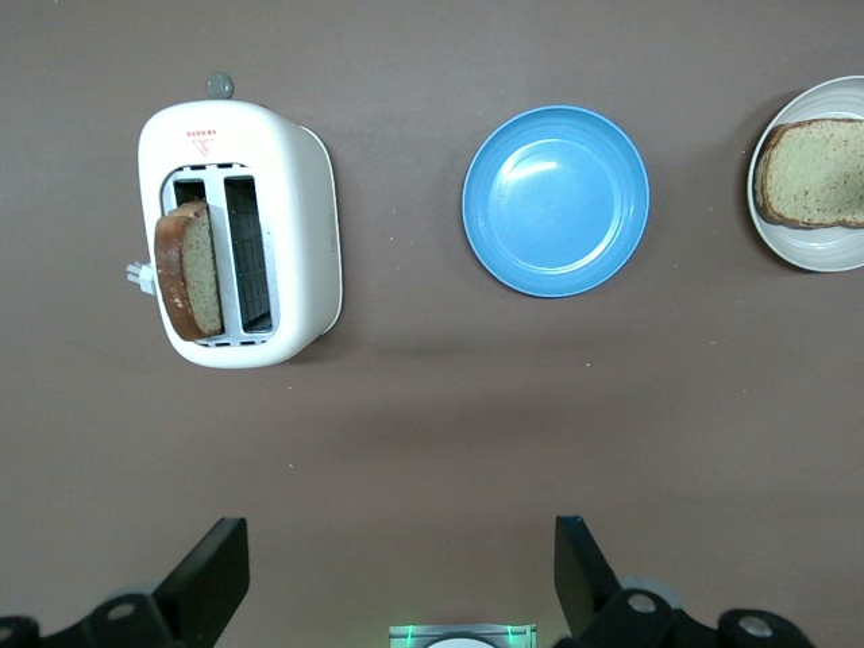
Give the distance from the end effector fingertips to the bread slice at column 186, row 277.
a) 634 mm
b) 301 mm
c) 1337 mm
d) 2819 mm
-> b
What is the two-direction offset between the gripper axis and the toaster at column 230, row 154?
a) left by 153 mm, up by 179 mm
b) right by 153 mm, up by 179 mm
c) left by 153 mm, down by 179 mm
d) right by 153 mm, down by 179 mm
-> a
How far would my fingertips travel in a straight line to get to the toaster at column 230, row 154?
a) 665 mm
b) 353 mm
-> b
